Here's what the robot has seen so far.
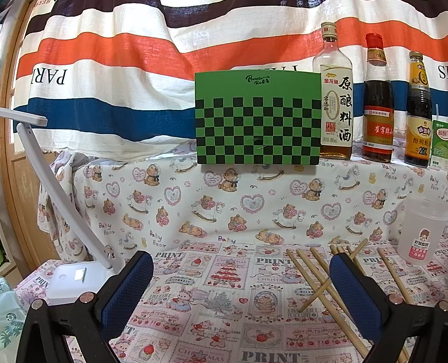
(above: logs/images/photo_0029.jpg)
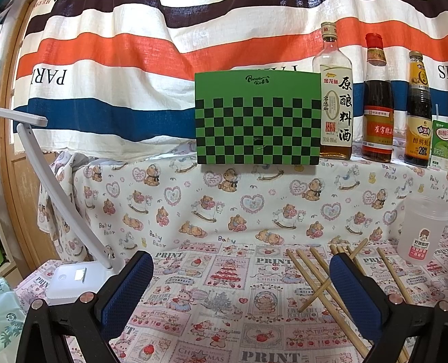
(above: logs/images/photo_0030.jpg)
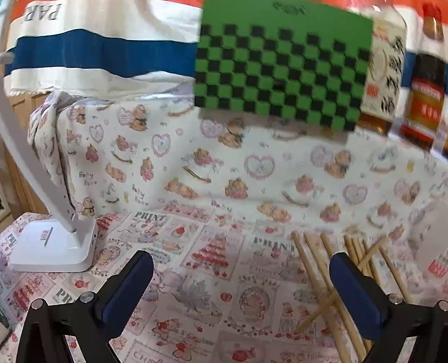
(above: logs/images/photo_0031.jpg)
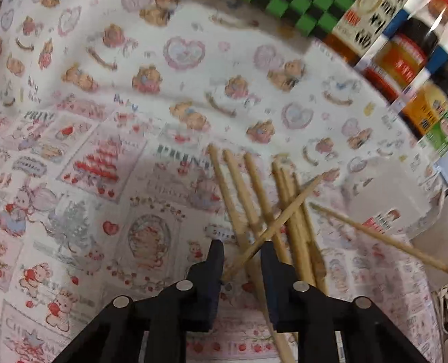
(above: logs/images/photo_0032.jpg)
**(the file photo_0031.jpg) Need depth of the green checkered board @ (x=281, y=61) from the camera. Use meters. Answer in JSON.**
{"answer_m": 0.169}

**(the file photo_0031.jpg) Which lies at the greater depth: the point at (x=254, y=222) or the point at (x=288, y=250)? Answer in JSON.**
{"answer": "point at (x=254, y=222)"}

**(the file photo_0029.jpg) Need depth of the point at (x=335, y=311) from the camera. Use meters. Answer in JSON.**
{"answer_m": 0.177}

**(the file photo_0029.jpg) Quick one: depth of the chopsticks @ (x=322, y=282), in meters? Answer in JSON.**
{"answer_m": 0.231}

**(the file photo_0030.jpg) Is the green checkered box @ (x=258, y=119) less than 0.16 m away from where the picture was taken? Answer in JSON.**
{"answer": false}

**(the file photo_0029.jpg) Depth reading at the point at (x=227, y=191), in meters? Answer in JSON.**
{"answer_m": 0.324}

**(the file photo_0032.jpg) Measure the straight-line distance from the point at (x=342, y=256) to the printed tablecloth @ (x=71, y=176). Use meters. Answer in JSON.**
{"answer_m": 0.263}

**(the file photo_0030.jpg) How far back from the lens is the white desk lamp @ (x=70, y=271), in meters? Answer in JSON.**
{"answer_m": 0.229}

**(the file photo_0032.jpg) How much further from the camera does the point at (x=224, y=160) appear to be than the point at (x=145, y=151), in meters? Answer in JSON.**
{"answer_m": 0.040}

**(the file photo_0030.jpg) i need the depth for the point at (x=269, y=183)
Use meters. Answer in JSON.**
{"answer_m": 0.310}

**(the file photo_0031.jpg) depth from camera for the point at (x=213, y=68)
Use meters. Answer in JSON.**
{"answer_m": 0.188}

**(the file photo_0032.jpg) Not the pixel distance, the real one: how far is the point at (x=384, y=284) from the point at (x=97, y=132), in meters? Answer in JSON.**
{"answer_m": 0.369}

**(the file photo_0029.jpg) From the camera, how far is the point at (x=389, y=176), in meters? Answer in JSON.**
{"answer_m": 0.274}

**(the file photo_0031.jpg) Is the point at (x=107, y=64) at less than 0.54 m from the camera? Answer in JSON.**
{"answer": true}

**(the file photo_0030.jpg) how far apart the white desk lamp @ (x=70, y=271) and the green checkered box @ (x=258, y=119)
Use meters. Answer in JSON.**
{"answer_m": 0.351}

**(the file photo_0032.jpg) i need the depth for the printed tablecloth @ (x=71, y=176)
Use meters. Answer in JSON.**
{"answer_m": 0.123}

